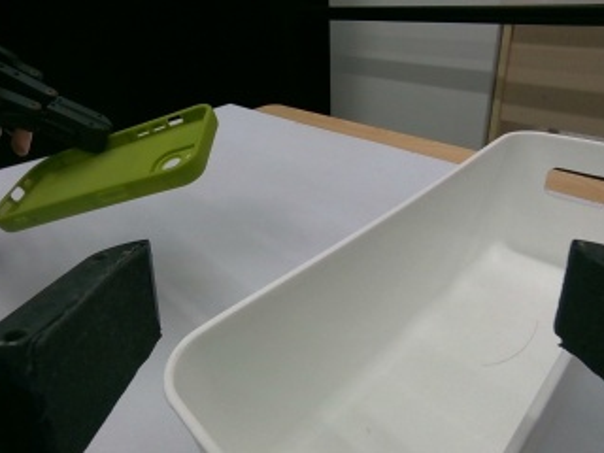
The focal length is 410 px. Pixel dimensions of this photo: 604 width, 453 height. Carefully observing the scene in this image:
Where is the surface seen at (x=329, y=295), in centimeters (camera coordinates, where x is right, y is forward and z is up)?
(1.3, 18.5, -3.1)

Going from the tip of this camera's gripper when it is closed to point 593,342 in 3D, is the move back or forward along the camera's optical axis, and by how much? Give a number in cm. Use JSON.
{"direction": "back", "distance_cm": 3.2}

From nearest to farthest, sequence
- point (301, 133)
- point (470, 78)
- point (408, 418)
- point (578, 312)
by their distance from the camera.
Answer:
1. point (578, 312)
2. point (408, 418)
3. point (301, 133)
4. point (470, 78)

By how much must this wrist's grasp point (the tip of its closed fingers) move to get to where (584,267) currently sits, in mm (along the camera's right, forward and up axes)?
(45, -30, -2)

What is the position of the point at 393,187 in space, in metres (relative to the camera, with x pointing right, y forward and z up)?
(0.096, 0.425, 0.040)

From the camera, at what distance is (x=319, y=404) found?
20.9 cm

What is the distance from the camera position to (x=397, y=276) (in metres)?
0.225

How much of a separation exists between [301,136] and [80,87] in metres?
0.765

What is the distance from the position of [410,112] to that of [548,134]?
58.66 inches

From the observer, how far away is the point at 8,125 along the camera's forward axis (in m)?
0.279

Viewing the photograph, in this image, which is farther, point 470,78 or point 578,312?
point 470,78

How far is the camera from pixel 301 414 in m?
0.201

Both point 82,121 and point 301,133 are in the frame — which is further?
point 301,133

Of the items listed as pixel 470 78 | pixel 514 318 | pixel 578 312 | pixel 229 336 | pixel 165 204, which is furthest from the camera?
pixel 470 78

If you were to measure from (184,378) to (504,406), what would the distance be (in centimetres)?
16.3

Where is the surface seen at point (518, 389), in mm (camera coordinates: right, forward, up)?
(114, 211, -86)

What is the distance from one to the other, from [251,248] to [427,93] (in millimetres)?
1439

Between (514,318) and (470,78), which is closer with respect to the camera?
(514,318)

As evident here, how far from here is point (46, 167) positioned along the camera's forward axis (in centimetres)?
31.4

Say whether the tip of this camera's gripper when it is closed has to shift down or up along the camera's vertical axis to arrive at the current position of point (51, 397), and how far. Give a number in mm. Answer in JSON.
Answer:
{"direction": "down", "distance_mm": 18}

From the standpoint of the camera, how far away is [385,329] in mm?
236

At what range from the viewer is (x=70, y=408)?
0.063 meters

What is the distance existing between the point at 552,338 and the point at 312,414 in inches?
5.87

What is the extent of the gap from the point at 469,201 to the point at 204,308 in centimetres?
19.4

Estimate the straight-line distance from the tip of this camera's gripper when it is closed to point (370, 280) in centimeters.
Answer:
9.9

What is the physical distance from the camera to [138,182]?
0.782ft

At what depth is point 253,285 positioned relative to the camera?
31.0cm
